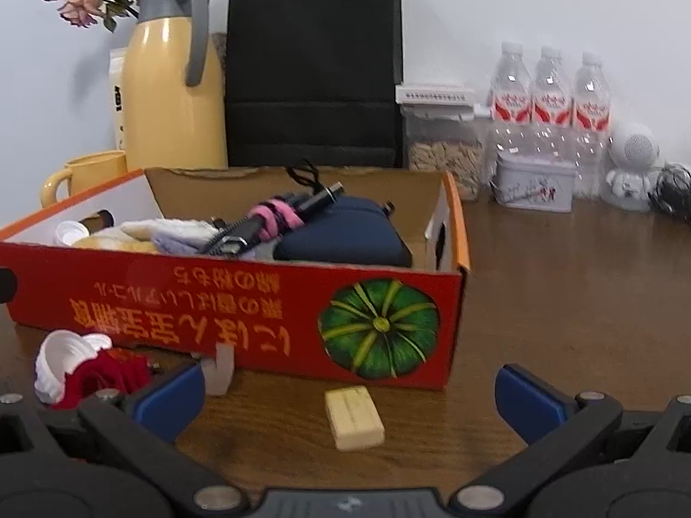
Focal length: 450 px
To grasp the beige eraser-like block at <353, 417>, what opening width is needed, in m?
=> Around 0.023 metres
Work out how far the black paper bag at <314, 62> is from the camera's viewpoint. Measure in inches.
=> Around 22.7 inches
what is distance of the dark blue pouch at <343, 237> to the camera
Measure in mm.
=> Around 235 millimetres
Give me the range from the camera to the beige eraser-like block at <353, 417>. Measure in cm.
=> Around 19.6 centimetres
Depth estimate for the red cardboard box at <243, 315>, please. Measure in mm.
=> Around 228 millimetres
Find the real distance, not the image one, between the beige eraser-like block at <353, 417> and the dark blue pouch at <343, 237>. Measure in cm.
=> Around 9.3 centimetres
